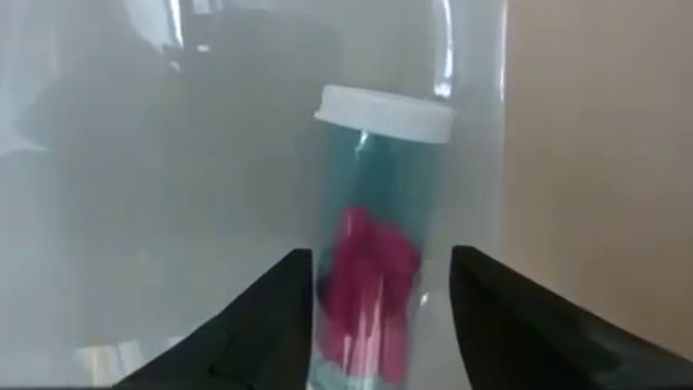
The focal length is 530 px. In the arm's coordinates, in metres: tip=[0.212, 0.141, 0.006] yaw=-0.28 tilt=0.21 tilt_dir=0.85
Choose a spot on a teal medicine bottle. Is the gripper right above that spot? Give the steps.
Teal medicine bottle: pixel (375, 247)
Where the gripper would land: (395, 274)
Error right in the picture ≈ -0.005 m
Error up in the picture ≈ 0.006 m
Picture right, in the arm's axes = (cos(yaw), sin(yaw)) = (cos(-0.28), sin(-0.28)) = (0.961, -0.276)
Picture up, in the arm's axes = (-sin(yaw), cos(yaw)) = (0.276, 0.961)
Move = error right × picture right + error up × picture up = -0.005 × (0.961, -0.276) + 0.006 × (0.276, 0.961) = (-0.003, 0.007) m
New position = tip + move = (0.212, 0.141) + (-0.003, 0.007) = (0.209, 0.148) m
Length of the move = √((-0.003)² + 0.007²) = 0.008 m
Lined up (within 0.02 m)? 0.008 < 0.02, so yes
